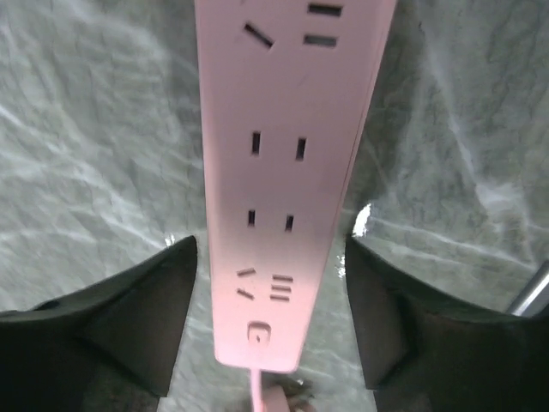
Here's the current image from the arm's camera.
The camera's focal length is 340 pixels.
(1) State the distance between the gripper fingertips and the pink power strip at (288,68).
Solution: Approximately 0.086 metres.
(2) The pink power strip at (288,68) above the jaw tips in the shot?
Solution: Yes.
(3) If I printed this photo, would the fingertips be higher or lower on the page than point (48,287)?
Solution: Higher.
